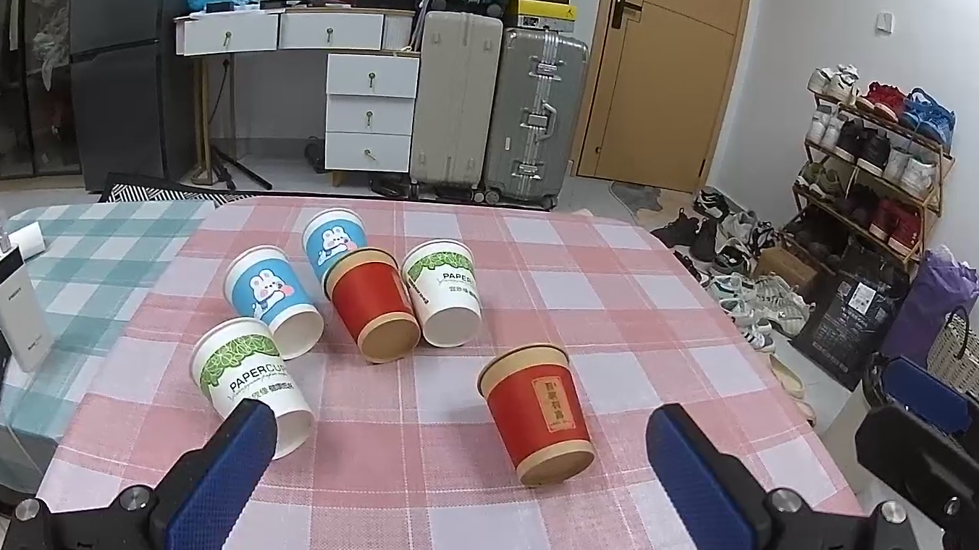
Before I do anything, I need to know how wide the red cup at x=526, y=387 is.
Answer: 58 millimetres
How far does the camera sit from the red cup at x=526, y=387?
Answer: 292 millimetres
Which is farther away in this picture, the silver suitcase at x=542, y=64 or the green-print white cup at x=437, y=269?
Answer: the silver suitcase
